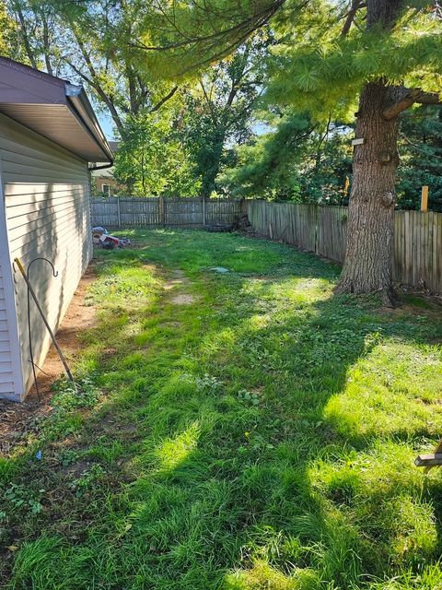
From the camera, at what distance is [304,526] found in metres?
2.00

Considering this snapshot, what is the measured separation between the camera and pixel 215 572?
5.85ft

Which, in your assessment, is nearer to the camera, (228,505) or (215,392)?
(228,505)

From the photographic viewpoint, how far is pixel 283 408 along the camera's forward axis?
3123 millimetres

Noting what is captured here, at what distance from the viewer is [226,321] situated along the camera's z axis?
511cm

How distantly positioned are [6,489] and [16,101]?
7.81ft

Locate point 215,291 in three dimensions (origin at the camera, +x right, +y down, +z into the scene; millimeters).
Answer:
(-96, -52, 6652)

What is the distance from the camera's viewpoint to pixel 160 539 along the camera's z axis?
195 cm

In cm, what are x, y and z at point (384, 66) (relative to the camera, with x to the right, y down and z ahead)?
(146, -203, 371)

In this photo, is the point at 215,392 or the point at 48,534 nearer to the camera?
the point at 48,534

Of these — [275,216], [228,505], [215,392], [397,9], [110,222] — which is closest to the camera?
[228,505]

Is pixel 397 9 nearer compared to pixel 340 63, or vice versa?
pixel 340 63

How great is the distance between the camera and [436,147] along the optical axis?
11.0m

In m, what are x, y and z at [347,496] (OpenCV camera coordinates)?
(0.67, 1.07, 2.21)

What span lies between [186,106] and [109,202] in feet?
24.5

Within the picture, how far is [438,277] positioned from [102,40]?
583 cm

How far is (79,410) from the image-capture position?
318 cm

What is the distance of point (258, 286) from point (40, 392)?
4.13m

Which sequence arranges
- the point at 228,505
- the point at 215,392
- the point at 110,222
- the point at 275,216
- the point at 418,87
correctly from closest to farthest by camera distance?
the point at 228,505 < the point at 215,392 < the point at 418,87 < the point at 275,216 < the point at 110,222

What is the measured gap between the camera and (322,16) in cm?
663

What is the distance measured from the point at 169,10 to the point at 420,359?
5.40 m

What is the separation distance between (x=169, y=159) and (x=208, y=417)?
18099 millimetres

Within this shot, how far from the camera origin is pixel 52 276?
487 centimetres
